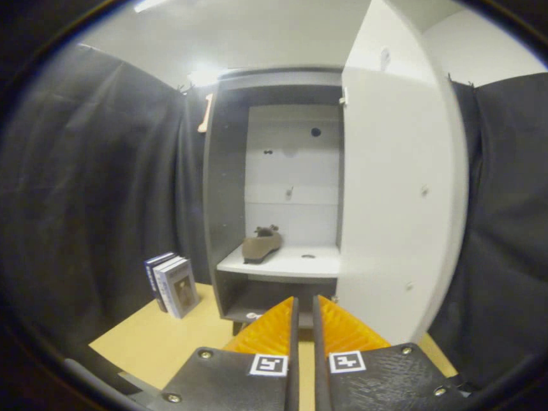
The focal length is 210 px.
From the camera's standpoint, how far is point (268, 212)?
783 millimetres

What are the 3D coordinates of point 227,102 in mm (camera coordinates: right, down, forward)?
(-144, -337, 524)

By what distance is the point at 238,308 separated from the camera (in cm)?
58.0

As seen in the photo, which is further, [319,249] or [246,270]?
[319,249]

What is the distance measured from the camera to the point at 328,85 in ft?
1.547

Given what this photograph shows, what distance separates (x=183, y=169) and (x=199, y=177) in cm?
13.7

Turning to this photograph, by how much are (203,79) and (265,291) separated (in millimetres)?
1402

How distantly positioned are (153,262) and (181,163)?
2.225ft

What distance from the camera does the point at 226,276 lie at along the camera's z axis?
579mm

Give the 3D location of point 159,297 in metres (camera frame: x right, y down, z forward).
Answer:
(-0.459, 0.388, 0.642)

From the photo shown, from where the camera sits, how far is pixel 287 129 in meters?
0.755

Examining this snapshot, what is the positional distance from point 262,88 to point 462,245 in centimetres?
119.6

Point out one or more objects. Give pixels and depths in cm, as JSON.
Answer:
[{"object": "shelf", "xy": [299, 263], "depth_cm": 53.7}, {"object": "bench", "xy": [171, 336], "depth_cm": 52.2}, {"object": "shoe cabinet", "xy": [225, 189], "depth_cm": 59.6}]

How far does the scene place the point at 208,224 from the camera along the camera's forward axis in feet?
1.611

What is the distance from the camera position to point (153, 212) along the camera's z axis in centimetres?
97.6

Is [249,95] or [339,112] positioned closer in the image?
[249,95]

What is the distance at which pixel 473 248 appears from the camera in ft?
2.129

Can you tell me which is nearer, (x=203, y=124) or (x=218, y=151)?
(x=218, y=151)
